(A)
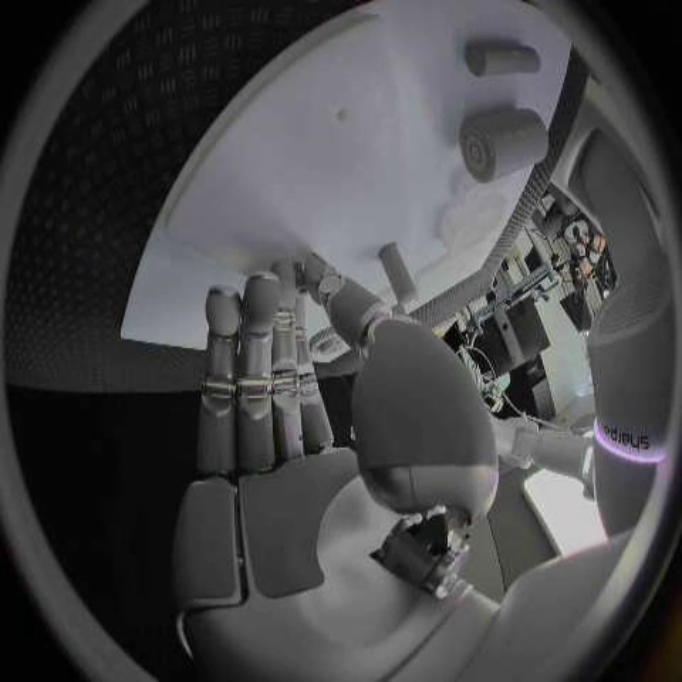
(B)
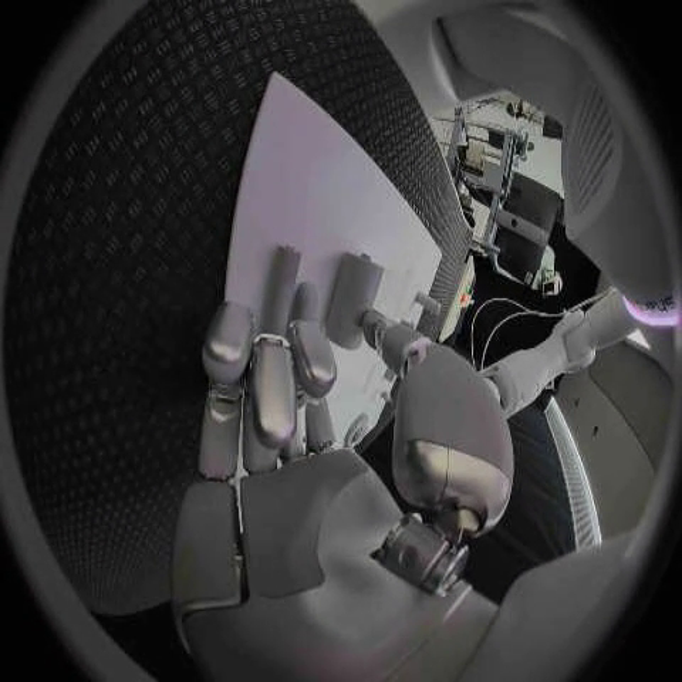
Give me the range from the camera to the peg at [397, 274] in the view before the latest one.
About 12.9 centimetres.

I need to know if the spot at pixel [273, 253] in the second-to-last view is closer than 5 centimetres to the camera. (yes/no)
No.

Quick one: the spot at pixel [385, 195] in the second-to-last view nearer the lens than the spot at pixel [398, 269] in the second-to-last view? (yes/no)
Yes.

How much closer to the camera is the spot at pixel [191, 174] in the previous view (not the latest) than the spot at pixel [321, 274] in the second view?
9.1 centimetres.

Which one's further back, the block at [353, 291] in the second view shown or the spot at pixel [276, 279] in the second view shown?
The block at [353, 291] in the second view shown.

